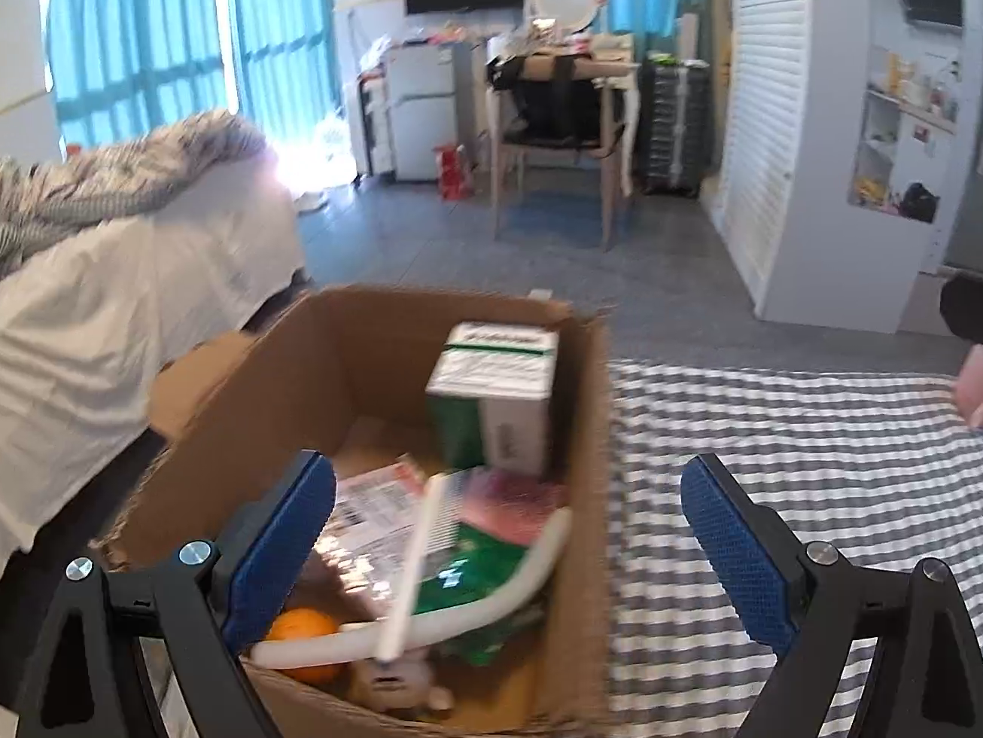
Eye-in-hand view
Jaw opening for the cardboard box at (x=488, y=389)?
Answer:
7.9 centimeters
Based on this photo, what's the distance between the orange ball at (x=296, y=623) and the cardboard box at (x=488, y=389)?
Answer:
20.0 centimeters
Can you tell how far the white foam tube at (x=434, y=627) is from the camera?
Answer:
21.7 centimeters
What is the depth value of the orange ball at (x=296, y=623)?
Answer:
22.5 centimeters
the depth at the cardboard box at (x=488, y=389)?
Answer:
29.4 centimeters
